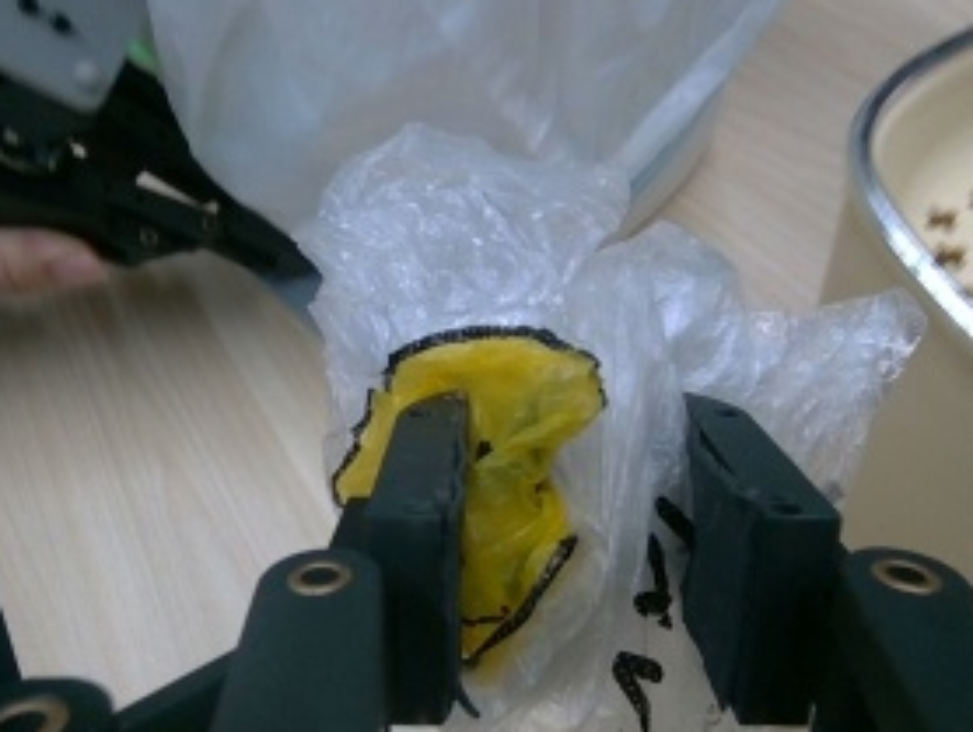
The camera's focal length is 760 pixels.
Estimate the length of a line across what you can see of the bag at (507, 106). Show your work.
Actual span ≈ 15.7 cm
Edge pixels: (176, 106), (712, 106)
Span in the image = 712 - 176 = 536 px
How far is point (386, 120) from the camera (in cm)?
18.9
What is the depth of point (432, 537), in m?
0.074
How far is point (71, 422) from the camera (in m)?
0.291
